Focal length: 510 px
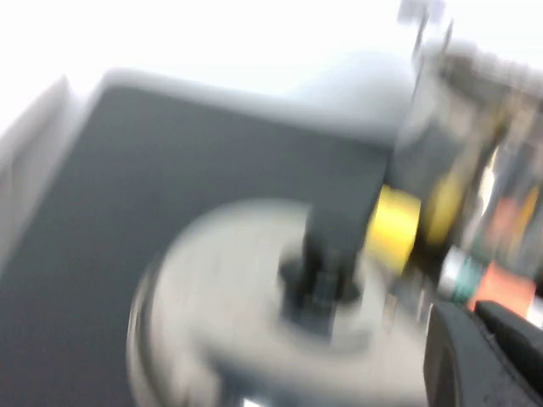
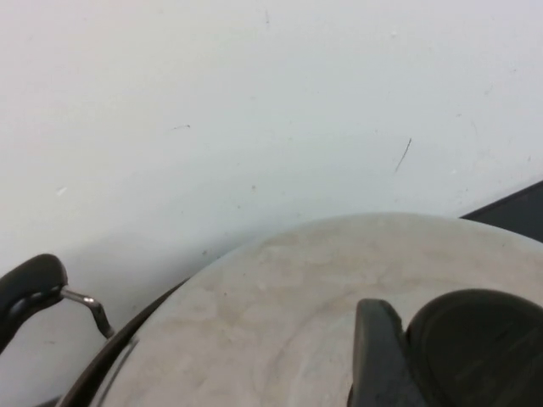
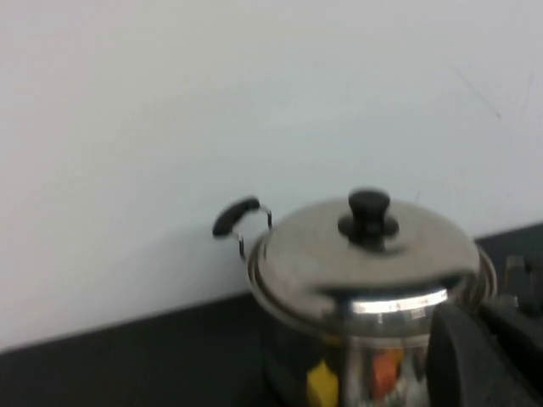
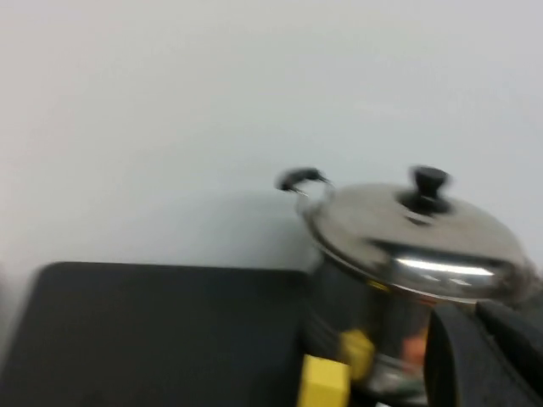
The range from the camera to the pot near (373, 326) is 47.7 cm.
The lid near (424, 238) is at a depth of 47.6 cm.
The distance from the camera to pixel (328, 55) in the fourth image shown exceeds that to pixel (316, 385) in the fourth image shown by 15.9 cm.
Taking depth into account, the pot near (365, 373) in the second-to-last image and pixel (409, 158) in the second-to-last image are 31.9 cm apart.
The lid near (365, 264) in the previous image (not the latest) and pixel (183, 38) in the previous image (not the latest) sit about 28.5 cm from each other.
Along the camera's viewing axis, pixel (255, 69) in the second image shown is 26.5 cm out.
